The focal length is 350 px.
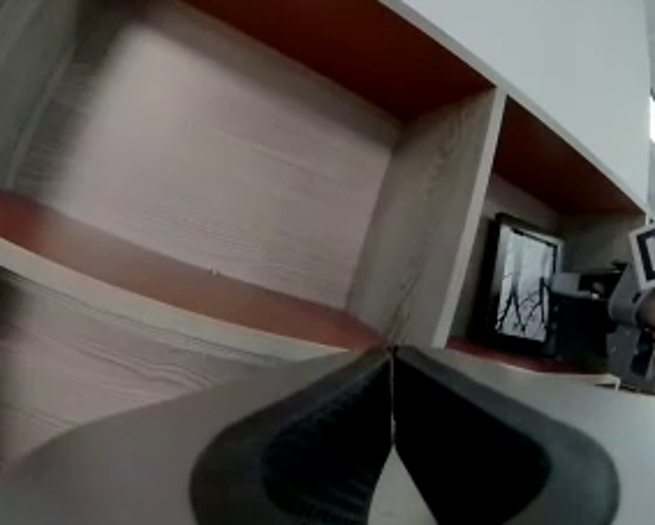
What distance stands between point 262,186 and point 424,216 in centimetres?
13.7

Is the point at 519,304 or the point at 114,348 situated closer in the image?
the point at 114,348

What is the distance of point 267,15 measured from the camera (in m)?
0.226

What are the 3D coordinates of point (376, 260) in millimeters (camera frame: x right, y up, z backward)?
(42, 1, -306)

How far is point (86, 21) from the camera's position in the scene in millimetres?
205

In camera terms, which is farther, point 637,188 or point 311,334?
point 637,188

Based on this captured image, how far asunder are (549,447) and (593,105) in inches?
25.94

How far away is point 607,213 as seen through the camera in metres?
0.376

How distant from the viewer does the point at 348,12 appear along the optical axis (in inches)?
7.61

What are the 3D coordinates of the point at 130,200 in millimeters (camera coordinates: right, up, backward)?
(-154, 43, -259)

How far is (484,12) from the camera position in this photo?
0.349 metres

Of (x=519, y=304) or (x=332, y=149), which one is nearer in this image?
(x=332, y=149)

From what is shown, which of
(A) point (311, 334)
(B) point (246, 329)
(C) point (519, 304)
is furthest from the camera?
(C) point (519, 304)

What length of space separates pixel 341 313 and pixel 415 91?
0.670ft

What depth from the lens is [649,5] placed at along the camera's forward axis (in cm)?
110.3

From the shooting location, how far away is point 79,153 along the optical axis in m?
0.240

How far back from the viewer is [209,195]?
0.916ft

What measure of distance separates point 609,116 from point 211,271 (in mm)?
707

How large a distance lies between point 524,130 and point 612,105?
0.471 metres

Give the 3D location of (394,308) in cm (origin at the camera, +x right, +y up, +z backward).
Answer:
(5.0, -3.6, -26.5)

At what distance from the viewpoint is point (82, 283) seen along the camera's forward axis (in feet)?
0.483

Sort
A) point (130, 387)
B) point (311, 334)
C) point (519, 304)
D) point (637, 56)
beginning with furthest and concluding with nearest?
point (637, 56), point (519, 304), point (130, 387), point (311, 334)

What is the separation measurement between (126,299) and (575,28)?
0.729m
